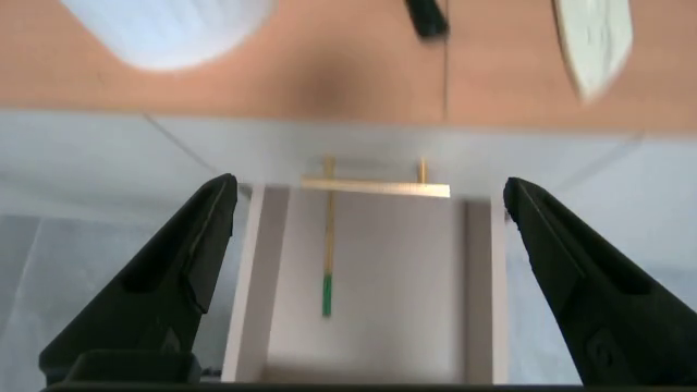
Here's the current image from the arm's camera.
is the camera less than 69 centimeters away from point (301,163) Yes.
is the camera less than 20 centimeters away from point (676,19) No.
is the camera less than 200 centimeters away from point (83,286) Yes.
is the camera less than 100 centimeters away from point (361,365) Yes.
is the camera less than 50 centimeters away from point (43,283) No.
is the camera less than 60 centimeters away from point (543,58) Yes.
